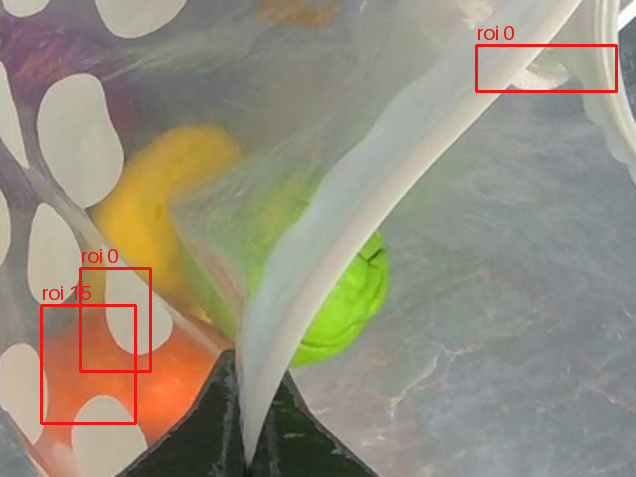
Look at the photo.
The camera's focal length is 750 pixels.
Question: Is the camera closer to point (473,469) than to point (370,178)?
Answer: No.

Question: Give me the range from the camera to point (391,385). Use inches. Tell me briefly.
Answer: Maybe 15.5 inches.

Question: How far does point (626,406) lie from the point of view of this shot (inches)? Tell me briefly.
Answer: Roughly 17.6 inches.

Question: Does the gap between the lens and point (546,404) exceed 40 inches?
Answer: No.

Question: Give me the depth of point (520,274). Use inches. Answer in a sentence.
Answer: I'd estimate 15.8 inches.

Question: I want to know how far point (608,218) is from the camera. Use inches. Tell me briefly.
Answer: 16.3 inches from the camera.

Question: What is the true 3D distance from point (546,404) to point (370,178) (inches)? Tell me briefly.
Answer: Around 14.1 inches.

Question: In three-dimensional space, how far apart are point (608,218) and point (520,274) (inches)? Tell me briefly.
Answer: Approximately 2.3 inches.

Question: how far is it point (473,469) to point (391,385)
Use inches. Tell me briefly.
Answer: Close to 3.0 inches.

